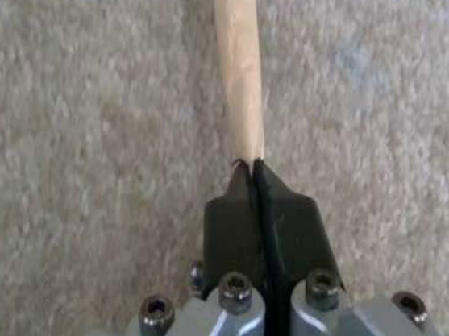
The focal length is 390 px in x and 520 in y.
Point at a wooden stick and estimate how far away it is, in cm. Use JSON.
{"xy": [237, 45], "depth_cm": 14.9}
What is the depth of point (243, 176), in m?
0.131
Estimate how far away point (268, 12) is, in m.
0.186
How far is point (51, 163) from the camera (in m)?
0.137
